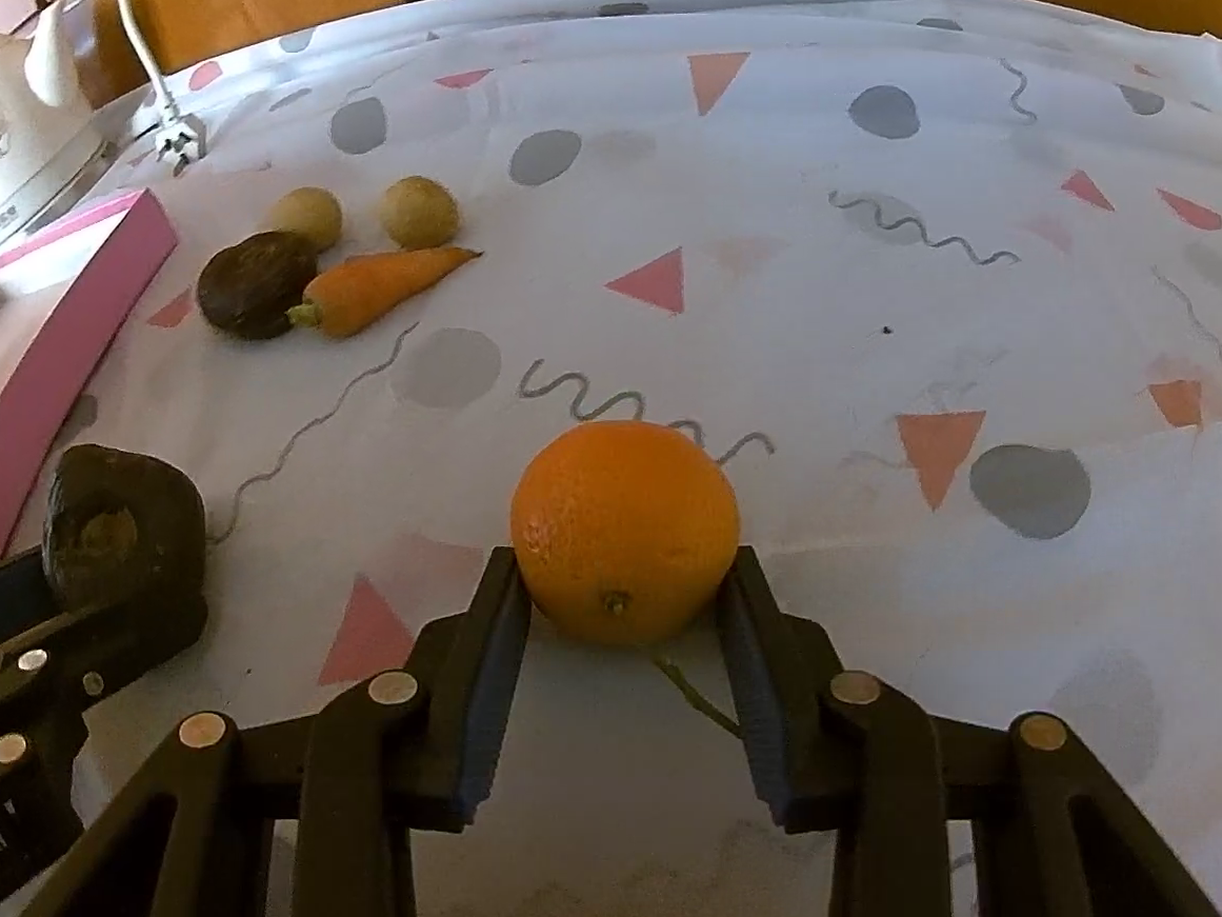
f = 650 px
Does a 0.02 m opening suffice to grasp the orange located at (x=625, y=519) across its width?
No.
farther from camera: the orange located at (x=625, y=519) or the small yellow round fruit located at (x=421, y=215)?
small yellow round fruit
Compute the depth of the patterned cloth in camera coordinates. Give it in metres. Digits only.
0.162
